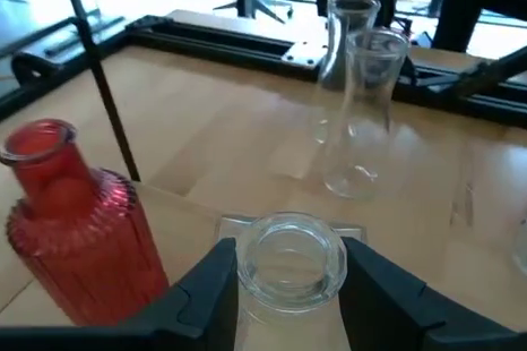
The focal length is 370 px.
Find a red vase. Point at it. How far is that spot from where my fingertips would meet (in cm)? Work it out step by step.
Where the fingertips would meet: pixel (286, 253), depth ~ 11.0 cm
Red vase: pixel (79, 231), depth ~ 15.1 cm
Forward = object depth - fingertip depth = 15.1 - 11.0 = 4.1 cm
Right of the fingertips ~ -8.2 cm
Down from the fingertips ~ -0.2 cm
Total distance = sqrt(forward**2 + right**2 + down**2) = sqrt(4.1**2 + (-8.2)**2 + (-0.2)**2) = 9.2 cm
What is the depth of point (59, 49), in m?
0.558
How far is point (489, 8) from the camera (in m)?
0.659
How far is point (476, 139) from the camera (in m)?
0.410
